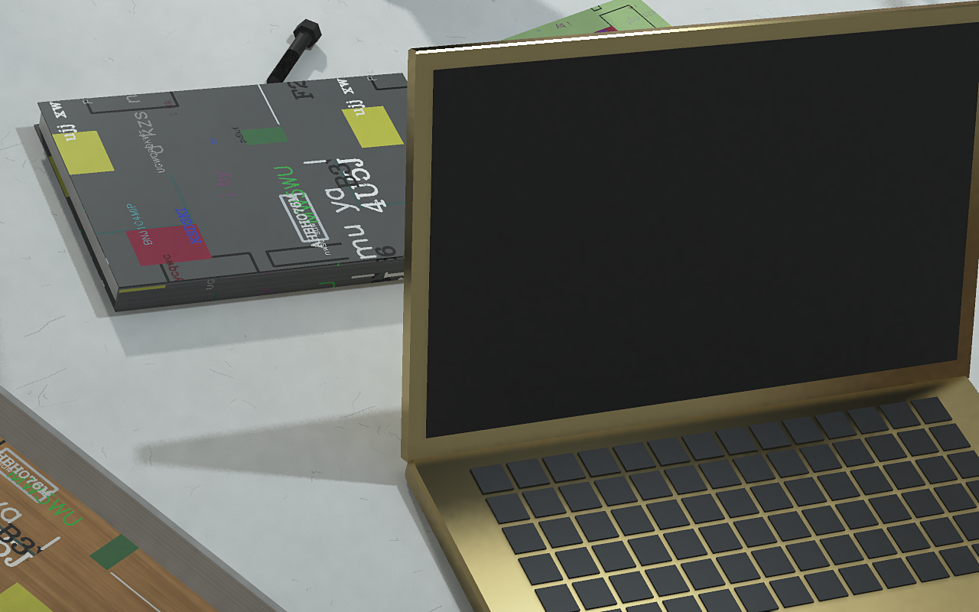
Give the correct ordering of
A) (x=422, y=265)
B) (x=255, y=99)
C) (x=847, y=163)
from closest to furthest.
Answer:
(x=422, y=265)
(x=847, y=163)
(x=255, y=99)

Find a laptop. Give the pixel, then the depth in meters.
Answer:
(698, 314), 1.424 meters

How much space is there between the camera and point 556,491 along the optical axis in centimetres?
138.1

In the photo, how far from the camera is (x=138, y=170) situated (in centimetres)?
147.5

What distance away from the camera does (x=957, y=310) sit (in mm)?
1495

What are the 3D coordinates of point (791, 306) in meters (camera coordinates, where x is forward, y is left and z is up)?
(1.447, -0.148, 0.000)

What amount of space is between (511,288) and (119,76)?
0.965ft

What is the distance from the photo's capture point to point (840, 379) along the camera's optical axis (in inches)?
58.06

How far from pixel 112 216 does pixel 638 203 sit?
26.1 centimetres

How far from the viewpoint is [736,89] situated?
1397 mm

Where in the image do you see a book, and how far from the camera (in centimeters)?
(235,187), 148.3 centimeters

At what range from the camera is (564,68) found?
135.1 centimetres

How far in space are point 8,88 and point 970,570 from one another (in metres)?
0.55

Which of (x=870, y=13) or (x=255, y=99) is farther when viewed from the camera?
(x=255, y=99)

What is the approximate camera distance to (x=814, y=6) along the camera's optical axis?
1.75 m

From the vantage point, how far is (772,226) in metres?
1.43

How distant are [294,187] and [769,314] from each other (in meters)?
0.25

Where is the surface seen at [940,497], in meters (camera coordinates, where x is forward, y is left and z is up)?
(1.437, -0.220, -0.093)
